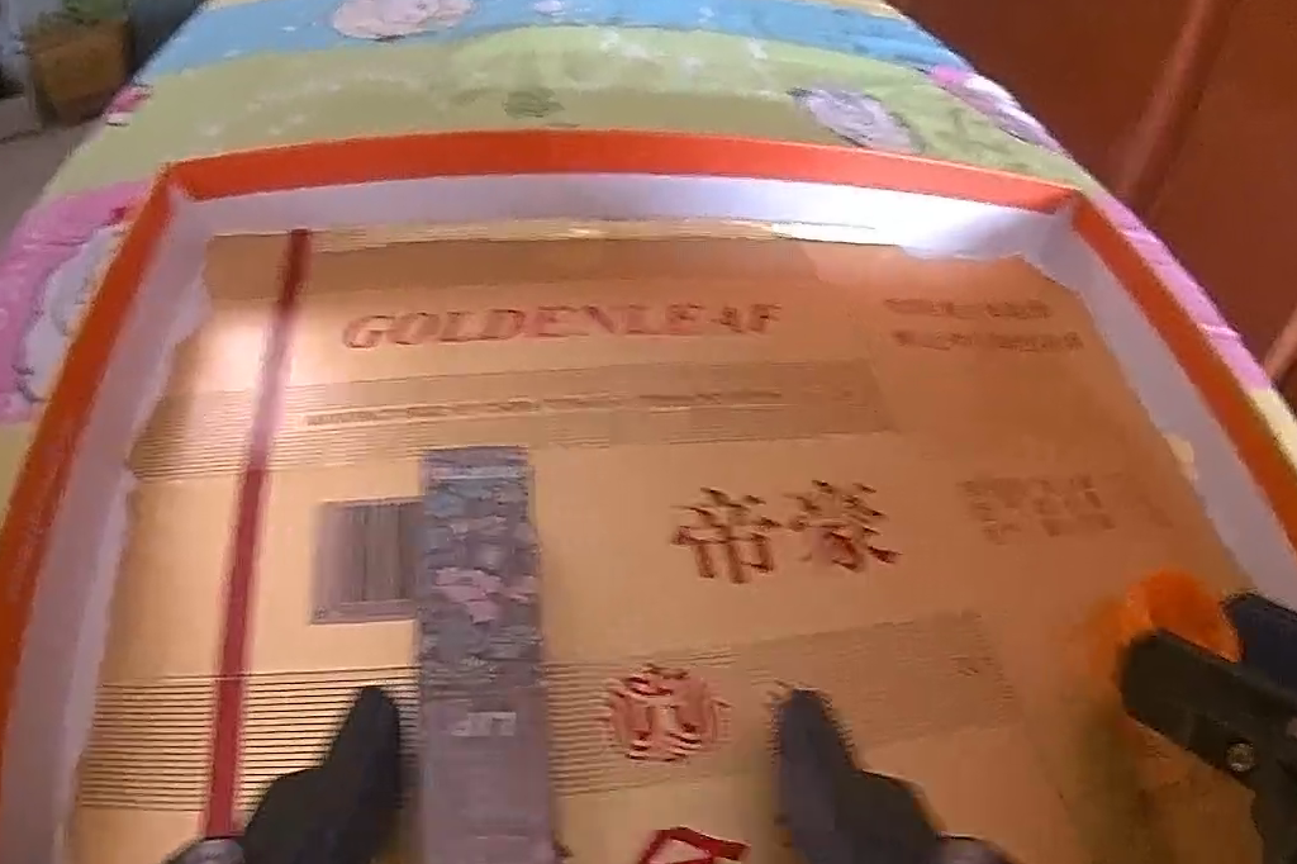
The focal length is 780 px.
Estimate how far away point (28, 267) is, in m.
0.206
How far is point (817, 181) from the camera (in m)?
0.217
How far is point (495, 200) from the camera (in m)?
0.210
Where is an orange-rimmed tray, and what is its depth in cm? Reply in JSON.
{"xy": [13, 521], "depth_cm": 11.1}
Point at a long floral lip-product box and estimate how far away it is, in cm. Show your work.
Position in the image: (481, 648)
Opposite edges: (417, 709), (546, 697)
Span in pixels = √((546 − 417)² + (709 − 697)²) = 130 px
Real span ≈ 1.8 cm
Depth = focal length × real span ÷ span in pixels = 780 × 1.8 ÷ 130 = 10.8 cm
